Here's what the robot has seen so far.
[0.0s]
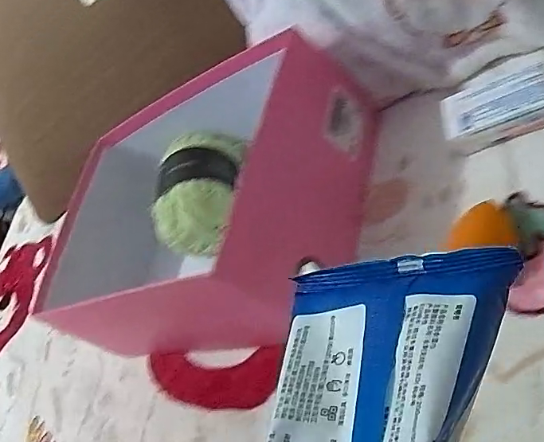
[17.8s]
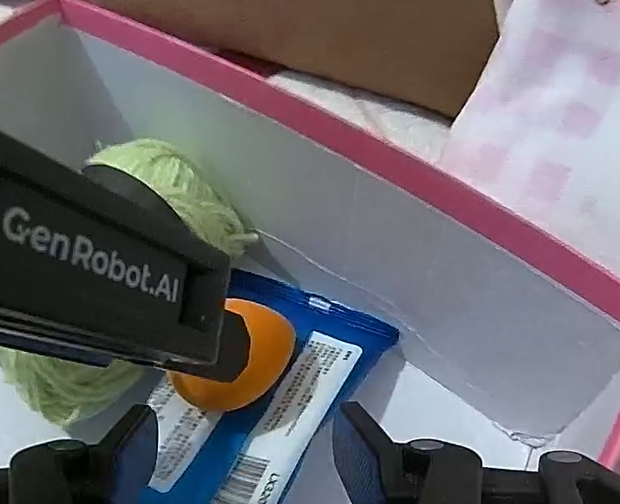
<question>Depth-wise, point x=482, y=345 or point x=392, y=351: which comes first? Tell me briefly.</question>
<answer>Point x=482, y=345 is the nearer one.</answer>
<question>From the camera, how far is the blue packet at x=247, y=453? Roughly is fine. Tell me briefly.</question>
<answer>That's 202 mm.</answer>
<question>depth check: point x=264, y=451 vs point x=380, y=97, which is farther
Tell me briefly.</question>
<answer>Point x=380, y=97 is the farther one.</answer>
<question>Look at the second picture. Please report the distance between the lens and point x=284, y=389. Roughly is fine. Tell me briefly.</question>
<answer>Point x=284, y=389 sits about 220 mm away.</answer>
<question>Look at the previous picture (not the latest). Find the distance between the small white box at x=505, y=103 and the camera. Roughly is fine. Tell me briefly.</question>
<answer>The small white box at x=505, y=103 sits about 338 mm away.</answer>
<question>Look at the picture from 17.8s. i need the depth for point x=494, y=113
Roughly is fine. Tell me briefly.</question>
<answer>That's 226 mm.</answer>
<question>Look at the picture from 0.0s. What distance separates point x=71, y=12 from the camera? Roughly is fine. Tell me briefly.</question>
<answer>It's about 653 mm away.</answer>
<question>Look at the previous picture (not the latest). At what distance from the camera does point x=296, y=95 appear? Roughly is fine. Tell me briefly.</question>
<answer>About 387 mm.</answer>
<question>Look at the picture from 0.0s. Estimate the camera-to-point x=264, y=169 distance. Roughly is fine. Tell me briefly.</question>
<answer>I'd say 353 mm.</answer>
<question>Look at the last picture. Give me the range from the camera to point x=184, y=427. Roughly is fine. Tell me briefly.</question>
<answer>Estimated at 207 mm.</answer>
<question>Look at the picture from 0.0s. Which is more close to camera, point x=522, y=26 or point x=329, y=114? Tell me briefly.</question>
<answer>Point x=522, y=26 is closer to the camera.</answer>
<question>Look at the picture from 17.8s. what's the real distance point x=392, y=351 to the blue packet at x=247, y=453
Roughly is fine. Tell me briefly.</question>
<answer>~76 mm</answer>
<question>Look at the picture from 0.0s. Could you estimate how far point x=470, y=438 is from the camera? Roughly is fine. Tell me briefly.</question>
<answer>The camera is 268 mm from point x=470, y=438.</answer>
